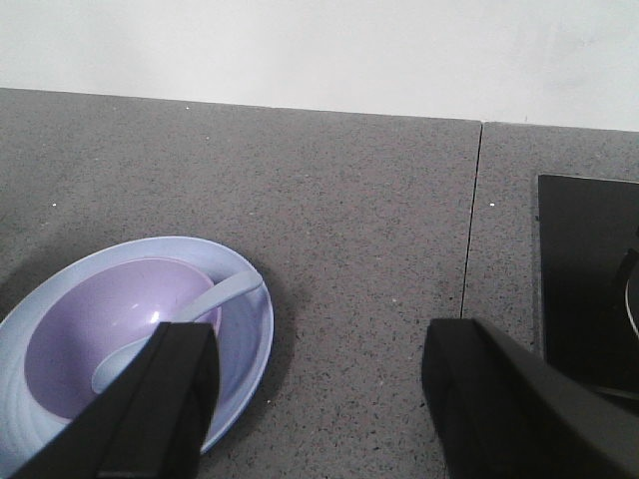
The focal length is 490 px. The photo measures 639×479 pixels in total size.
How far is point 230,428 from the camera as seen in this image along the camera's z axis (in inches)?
13.59

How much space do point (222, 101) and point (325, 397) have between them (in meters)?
0.479

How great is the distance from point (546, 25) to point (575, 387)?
1.728 feet

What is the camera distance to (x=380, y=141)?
593 mm

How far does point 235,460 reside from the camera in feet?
1.081

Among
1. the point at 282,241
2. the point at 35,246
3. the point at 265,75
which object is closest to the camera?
the point at 282,241

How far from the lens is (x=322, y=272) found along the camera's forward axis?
445 millimetres

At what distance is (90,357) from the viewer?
38.1 cm

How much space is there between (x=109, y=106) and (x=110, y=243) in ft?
1.023

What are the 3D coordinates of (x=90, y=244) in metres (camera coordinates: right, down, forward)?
(-0.234, 0.020, 0.507)

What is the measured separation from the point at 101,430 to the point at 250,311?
320 mm

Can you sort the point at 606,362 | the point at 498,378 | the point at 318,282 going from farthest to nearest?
1. the point at 318,282
2. the point at 606,362
3. the point at 498,378

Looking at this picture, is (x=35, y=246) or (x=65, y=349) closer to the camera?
(x=65, y=349)

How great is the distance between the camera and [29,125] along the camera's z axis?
708 millimetres

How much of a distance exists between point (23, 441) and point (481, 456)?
0.379 meters

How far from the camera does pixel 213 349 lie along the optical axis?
0.105 m

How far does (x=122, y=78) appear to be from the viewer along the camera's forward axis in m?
0.726

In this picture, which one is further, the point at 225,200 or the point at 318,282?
the point at 225,200

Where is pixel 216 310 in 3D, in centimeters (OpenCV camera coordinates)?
(-7.3, 6.0, 34.8)

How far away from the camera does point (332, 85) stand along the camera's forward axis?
0.632 m

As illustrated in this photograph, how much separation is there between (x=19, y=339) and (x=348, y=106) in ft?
1.467

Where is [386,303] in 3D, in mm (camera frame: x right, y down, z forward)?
(56, 66, 413)
